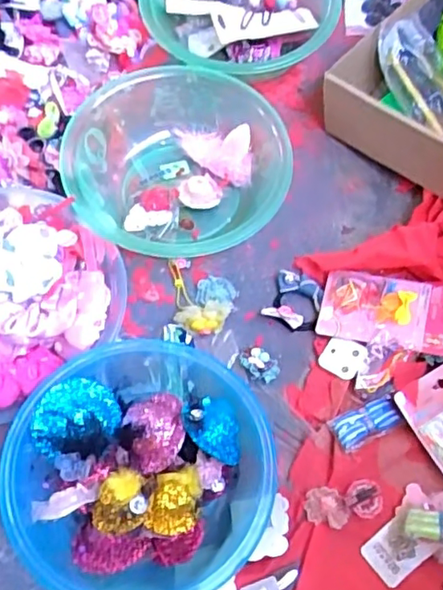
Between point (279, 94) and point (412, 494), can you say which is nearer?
point (412, 494)

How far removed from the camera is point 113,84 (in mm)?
693

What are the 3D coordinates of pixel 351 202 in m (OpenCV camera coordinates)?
(0.154, -0.108, 0.705)

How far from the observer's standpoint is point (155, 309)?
0.652 meters

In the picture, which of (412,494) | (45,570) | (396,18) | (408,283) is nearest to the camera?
(45,570)

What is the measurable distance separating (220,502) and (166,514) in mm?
77

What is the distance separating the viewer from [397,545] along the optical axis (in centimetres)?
52.0

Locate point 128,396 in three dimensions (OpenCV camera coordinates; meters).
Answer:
(-0.092, 0.101, 0.596)

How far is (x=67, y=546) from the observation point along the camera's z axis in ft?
1.698

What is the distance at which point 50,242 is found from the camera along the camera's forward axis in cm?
58.5

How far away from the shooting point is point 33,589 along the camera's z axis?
53.8cm

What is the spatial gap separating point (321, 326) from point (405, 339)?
0.286ft

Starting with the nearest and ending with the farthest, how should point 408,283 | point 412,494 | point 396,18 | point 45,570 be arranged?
point 45,570 < point 412,494 < point 408,283 < point 396,18

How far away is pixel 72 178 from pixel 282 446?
363mm

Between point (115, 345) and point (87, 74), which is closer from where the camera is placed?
point (115, 345)

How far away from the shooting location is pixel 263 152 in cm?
68.9

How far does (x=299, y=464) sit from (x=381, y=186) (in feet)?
1.127

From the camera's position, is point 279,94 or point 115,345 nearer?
point 115,345

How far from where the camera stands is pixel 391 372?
1.894 ft

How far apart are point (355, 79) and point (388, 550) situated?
52.0cm

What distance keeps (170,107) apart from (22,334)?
332 millimetres

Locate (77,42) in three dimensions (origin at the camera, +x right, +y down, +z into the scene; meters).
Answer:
(-0.176, -0.310, 0.774)

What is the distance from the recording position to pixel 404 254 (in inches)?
23.79
